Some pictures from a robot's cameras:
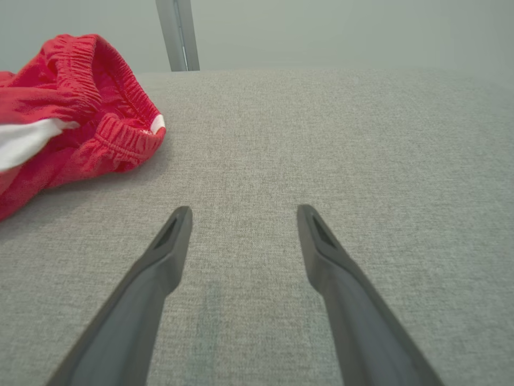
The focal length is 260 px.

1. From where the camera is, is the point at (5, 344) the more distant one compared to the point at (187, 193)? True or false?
false
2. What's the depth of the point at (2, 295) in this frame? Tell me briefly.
Roughly 125 millimeters from the viewpoint.
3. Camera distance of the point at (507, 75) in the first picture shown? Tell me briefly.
Looks like 653 millimeters.
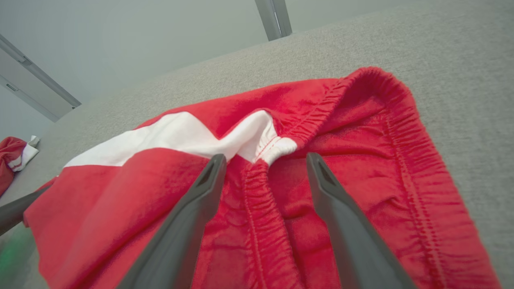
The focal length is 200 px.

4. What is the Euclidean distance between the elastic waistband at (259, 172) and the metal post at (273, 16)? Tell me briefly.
About 554 millimeters, straight-line.
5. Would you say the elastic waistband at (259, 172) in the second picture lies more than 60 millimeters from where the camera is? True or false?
true
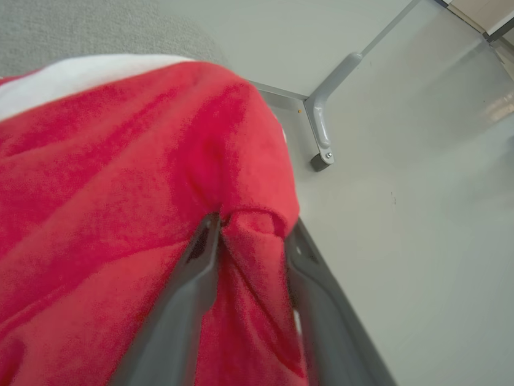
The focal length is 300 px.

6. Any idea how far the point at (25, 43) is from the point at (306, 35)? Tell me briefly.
Straight line: 640 millimeters.
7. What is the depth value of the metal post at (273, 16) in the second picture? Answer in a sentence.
Its depth is about 531 millimeters.
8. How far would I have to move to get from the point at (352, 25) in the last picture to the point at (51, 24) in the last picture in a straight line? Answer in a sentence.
It comes to 693 millimeters.
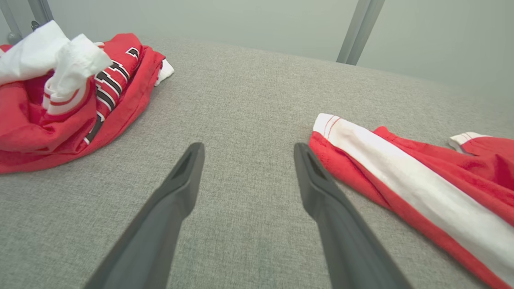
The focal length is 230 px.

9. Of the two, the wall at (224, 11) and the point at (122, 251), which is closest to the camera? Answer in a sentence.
Pretty sure it's the point at (122, 251).
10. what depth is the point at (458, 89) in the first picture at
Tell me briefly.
About 300 millimeters.
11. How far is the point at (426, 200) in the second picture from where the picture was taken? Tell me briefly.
Depth: 85 millimeters.
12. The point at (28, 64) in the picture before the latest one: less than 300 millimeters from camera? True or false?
true
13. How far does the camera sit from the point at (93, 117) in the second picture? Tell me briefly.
Close to 343 millimeters.
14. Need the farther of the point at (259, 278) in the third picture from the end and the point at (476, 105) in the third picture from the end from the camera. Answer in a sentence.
My answer is the point at (476, 105) in the third picture from the end.
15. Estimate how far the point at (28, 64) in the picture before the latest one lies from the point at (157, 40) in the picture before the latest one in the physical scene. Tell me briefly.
Somewhere around 101 millimeters.
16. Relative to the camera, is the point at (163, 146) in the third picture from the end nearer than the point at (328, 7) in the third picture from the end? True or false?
true
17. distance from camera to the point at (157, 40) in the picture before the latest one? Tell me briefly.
Estimated at 229 millimeters.
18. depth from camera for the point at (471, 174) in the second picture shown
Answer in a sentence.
It's roughly 93 millimeters from the lens.
